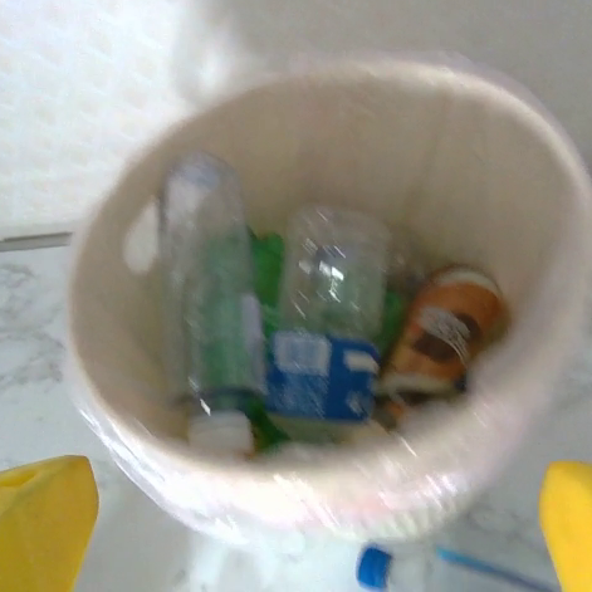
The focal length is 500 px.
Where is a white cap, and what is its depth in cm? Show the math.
Location: (224, 431)
Opposite edges: (187, 433), (252, 433)
Span in pixels = 252 − 187 = 65 px
Real span ≈ 3.2 cm
Depth = focal length × real span / span in pixels = 500 × 3.2 / 65 = 24.6 cm
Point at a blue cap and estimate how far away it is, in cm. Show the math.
Location: (375, 561)
Opposite edges: (357, 564), (388, 571)
Span in pixels = √((388 − 357)² + (571 − 564)²) = 32 px
Real span ≈ 2.4 cm
Depth = focal length × real span / span in pixels = 500 × 2.4 / 32 = 37.5 cm
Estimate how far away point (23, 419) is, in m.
0.589
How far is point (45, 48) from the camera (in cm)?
52.8
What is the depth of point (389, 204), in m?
0.394
